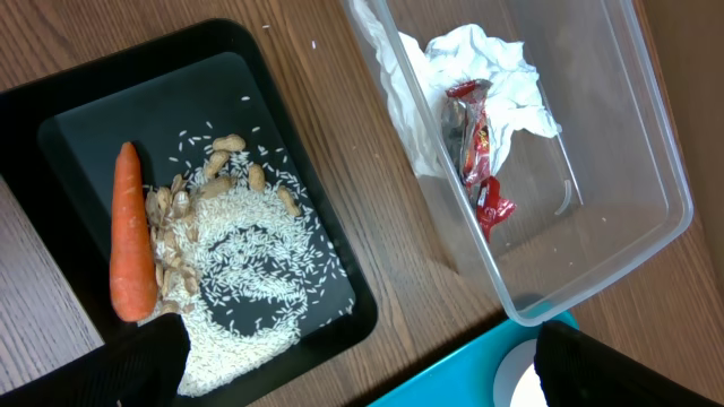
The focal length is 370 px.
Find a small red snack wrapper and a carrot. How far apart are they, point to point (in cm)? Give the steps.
Small red snack wrapper: at (496, 208), depth ≈ 31.8 cm
Carrot: at (134, 288), depth ≈ 26.9 cm
Difference across the image ≈ 29.0 cm
Depth difference = 31.8 − 26.9 = 4.9 cm
Distance = √(difference across the image² + depth difference²) = √(29.0² + 4.9²) = 29.4 cm
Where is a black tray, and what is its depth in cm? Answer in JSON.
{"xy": [63, 199], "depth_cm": 27.7}
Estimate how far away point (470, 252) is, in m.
0.337
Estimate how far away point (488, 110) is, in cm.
32.8
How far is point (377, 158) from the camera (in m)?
0.339
